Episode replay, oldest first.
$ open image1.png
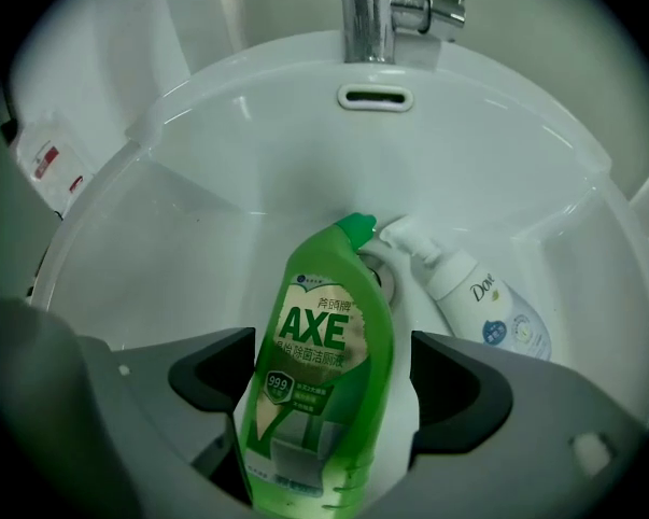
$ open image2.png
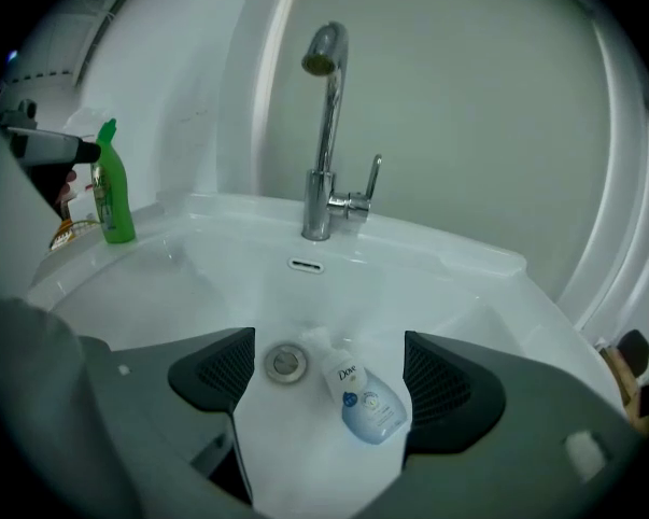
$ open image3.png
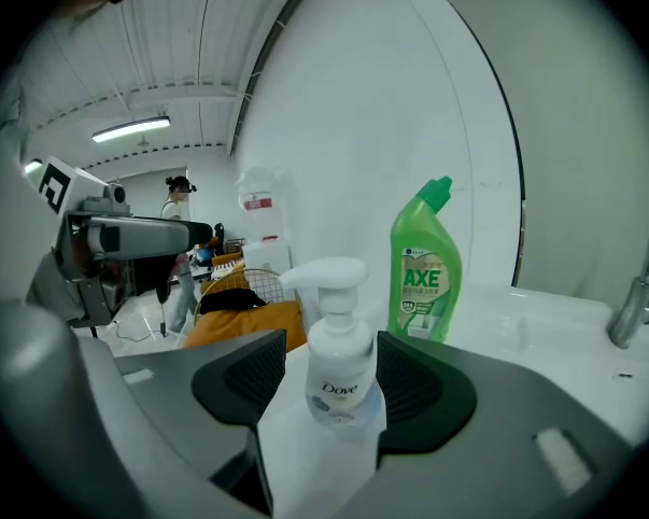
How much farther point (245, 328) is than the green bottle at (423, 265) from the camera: 18 inches.
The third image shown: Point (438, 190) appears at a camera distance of 6 inches.
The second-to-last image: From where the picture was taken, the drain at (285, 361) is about 9 inches away.
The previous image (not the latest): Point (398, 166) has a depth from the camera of 14 inches.
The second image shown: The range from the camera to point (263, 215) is 12 inches.
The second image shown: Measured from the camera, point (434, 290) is 9 inches away.
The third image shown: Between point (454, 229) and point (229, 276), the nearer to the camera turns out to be point (454, 229).
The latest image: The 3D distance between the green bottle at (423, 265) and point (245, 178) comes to 42 inches.
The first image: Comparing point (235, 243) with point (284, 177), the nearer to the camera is point (284, 177).
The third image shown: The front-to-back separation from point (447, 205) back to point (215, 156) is 100 inches.
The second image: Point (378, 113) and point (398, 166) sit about 5 inches from each other.
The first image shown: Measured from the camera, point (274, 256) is 6 inches away.
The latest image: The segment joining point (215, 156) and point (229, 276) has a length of 140 inches.
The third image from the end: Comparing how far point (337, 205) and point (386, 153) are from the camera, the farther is point (337, 205).
